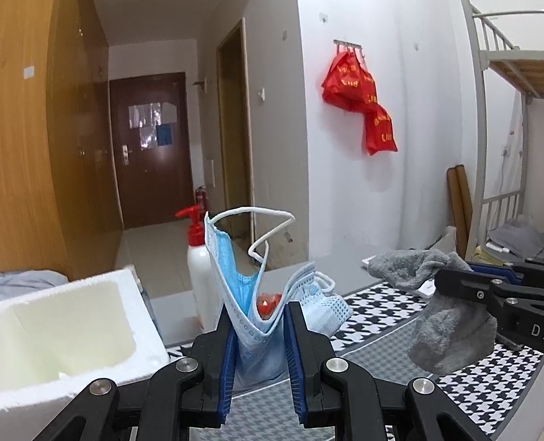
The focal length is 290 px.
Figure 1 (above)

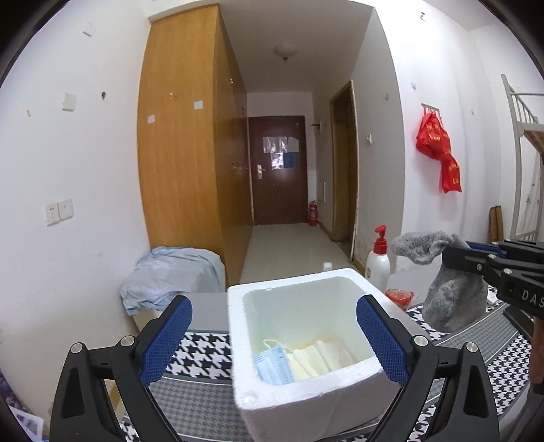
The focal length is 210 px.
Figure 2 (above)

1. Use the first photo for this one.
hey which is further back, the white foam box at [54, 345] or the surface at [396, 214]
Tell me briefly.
The surface at [396, 214] sits farther back.
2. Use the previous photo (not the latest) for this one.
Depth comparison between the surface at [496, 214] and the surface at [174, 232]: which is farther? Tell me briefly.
The surface at [174, 232].
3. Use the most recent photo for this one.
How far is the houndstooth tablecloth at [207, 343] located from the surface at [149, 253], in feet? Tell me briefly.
Looks like 4.1 ft.
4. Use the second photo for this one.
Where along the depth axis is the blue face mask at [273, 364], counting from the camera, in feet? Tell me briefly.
It's roughly 0.7 ft from the lens.
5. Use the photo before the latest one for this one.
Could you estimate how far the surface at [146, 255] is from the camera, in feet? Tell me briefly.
Around 8.8 ft.
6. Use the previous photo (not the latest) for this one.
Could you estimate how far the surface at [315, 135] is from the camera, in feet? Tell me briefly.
I'd say 4.7 ft.
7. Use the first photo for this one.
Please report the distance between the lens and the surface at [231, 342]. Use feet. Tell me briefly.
The depth is 0.3 ft.
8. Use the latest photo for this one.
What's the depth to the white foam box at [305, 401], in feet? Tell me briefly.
The white foam box at [305, 401] sits about 0.4 ft away.
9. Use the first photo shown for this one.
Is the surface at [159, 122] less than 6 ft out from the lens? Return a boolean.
False
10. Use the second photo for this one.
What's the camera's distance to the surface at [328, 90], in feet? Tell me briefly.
Roughly 7.9 ft from the viewpoint.
